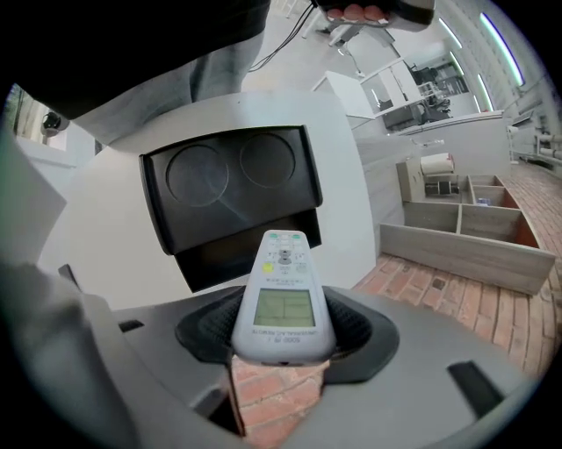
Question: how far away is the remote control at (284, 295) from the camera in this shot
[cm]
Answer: 7.7 cm.

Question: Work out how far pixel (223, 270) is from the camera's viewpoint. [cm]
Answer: 19.1 cm.

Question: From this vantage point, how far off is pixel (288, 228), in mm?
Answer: 230 mm.

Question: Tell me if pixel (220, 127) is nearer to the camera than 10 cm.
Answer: No.

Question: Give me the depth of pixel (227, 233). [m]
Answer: 0.174 m.

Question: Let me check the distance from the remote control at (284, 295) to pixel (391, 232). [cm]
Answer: 52.3 cm.

